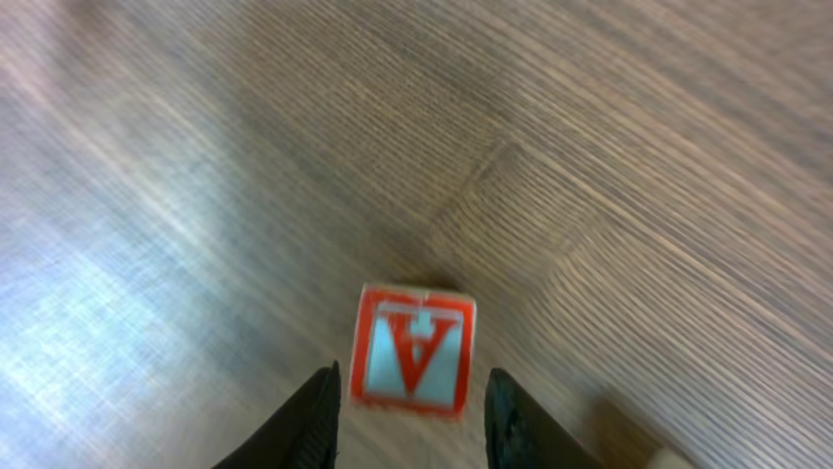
In the eye-in-hand camera, how far vertically is the red-lettered block seen at (414, 326) from the gripper's approach line? Measure in centimetres. 0.6cm up
how far forward must the claw go to be level with the red-lettered block seen at (414, 326)
Measure in centimetres. 1.5cm
